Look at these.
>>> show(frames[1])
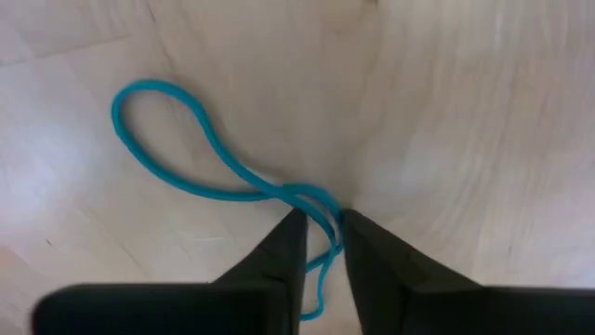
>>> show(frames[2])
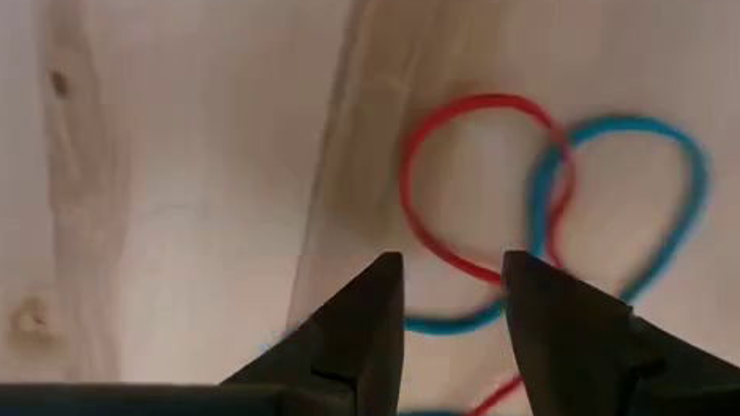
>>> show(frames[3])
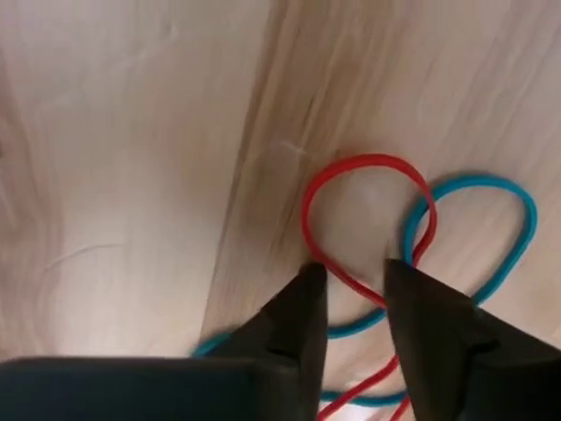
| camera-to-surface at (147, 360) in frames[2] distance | 12.3 cm. |
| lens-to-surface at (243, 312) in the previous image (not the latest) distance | 11.9 cm. |
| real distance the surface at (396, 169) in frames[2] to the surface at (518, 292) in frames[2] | 3.3 cm. |
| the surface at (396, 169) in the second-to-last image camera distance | 10.3 cm. |
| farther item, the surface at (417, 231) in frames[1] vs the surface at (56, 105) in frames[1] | The surface at (417, 231) in frames[1]. |
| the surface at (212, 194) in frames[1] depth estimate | 10.2 cm. |
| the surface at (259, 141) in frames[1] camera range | 9.2 cm. |
